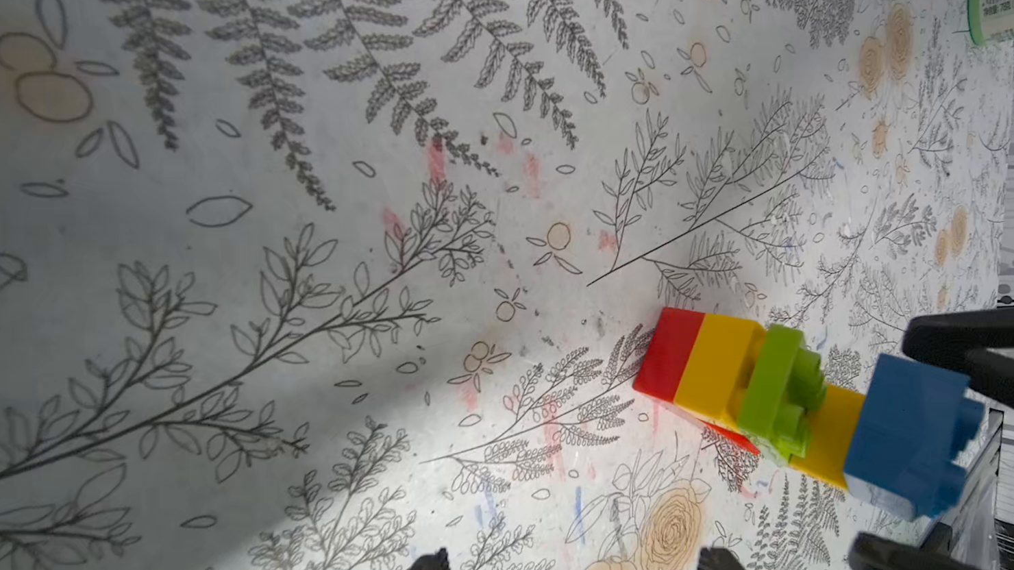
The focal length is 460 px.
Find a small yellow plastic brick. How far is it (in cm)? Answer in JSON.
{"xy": [730, 341], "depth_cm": 14.7}
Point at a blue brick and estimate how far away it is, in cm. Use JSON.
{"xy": [921, 420], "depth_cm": 11.3}
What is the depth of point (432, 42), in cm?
11.4
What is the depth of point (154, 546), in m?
0.09
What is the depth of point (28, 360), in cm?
7.9
